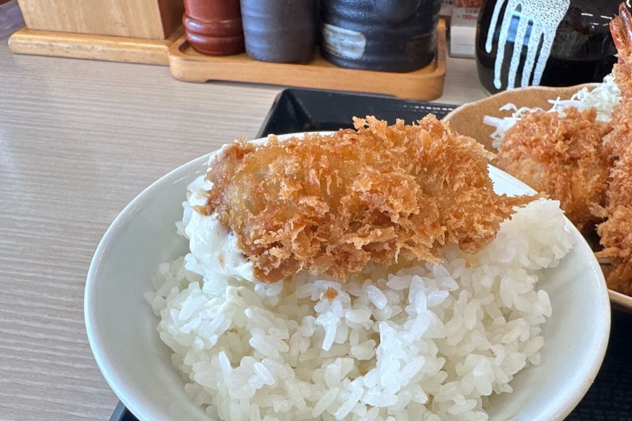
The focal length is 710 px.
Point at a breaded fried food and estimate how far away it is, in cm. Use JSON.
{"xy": [356, 198], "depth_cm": 18.7}
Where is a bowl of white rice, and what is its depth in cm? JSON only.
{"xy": [344, 347], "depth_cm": 18.8}
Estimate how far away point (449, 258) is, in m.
0.202
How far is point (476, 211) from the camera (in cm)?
19.2
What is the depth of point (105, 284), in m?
0.191
